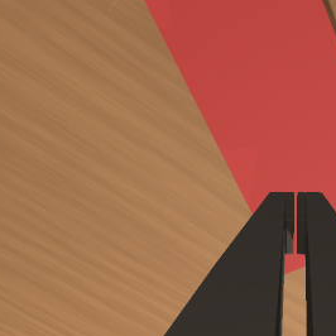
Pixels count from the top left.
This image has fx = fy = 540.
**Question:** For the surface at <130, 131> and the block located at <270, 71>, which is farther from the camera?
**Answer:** the surface at <130, 131>

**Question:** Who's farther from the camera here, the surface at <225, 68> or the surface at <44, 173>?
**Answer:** the surface at <44, 173>

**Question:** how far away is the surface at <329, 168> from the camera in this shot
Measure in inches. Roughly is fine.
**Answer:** 8 inches

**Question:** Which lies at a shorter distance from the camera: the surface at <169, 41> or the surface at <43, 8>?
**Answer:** the surface at <169, 41>

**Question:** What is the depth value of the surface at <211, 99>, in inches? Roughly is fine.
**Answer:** 8 inches

